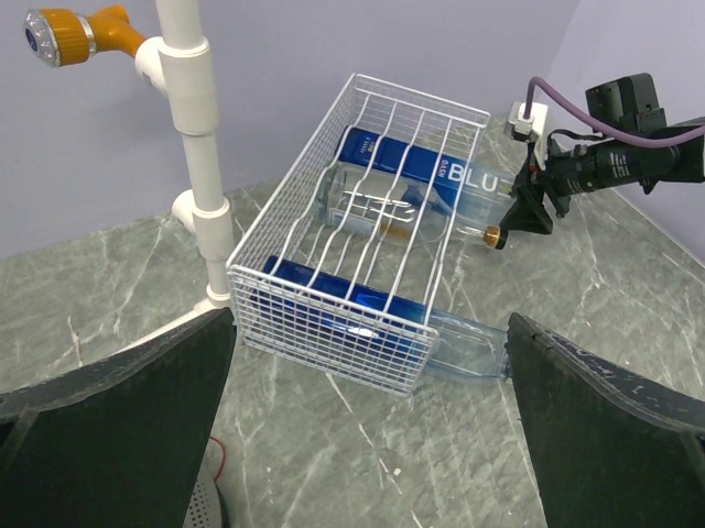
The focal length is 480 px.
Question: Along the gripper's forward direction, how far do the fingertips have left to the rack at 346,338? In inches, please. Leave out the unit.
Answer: 6.4

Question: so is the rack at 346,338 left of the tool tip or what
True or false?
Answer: true

